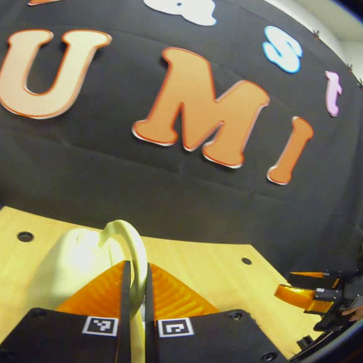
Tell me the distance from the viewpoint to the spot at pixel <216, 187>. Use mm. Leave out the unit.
695
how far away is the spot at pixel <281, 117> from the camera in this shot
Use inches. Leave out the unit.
25.3
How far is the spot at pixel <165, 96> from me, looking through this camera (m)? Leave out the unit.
0.497
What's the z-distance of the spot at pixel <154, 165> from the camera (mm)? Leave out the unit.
591
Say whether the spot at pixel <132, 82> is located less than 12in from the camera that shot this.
No
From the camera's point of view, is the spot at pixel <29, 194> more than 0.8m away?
No
